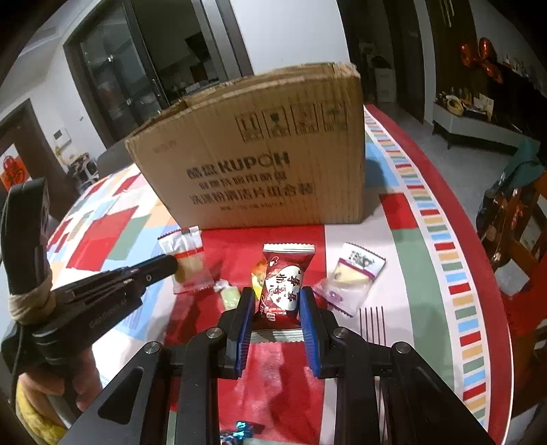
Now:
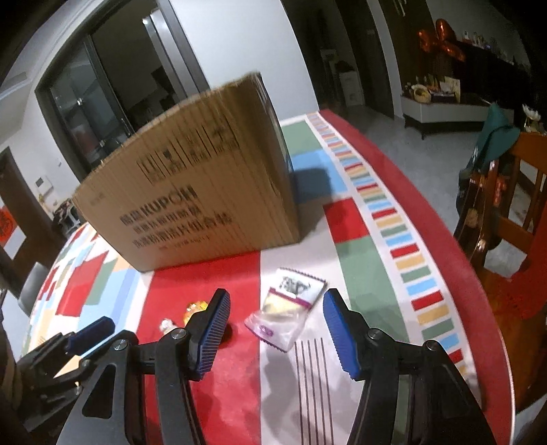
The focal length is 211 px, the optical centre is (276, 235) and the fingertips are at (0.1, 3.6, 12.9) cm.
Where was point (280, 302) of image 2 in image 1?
[349, 272]
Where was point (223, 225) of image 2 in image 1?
[302, 195]
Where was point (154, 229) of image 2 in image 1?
[224, 187]
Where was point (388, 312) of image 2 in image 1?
[432, 292]
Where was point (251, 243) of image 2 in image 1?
[319, 217]
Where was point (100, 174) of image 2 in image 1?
[180, 120]
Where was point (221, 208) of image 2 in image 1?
[308, 179]
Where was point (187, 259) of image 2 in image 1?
[246, 223]
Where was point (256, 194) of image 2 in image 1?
[344, 173]
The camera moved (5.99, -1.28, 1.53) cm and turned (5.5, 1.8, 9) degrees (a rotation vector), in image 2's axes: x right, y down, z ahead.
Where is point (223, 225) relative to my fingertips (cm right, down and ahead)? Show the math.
Same point in image 1: (302, 195)
Lens distortion: small
Corrected for the turn = (302, 195) rotated by (-5.5, -1.8, -9) degrees = (290, 213)
Shift in x = 290 - 223 = 67 px
Pixels from centre = 290 - 276 = 14 px
Depth = (focal length * move right - pixels from centre * move ahead) / shift = (211 * 5.99 - 14 * 1.53) / 67 = (1263.89 - 21.42) / 67 = 1242.47 / 67 = 18.5 cm
Right of the camera ~ -4.8 cm
Down from the camera ~ -0.9 cm
Offset = (right, down, depth) - fingertips = (-4.8, -0.9, 18.5) - (0.1, 3.6, 12.9) = (-4.9, -4.5, 5.6) cm
Would the fingertips close on that exact spot? no
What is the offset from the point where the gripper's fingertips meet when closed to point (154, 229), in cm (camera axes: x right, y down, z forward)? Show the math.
Same point in image 1: (224, 187)
Lens distortion: too large to triangulate
Estimated depth ~ 18.6 cm
Right of the camera ~ -12.3 cm
Down from the camera ~ -0.7 cm
Offset = (right, down, depth) - fingertips = (-12.3, -0.7, 18.6) - (0.1, 3.6, 12.9) = (-12.4, -4.3, 5.7) cm
Would the fingertips close on that exact spot? no
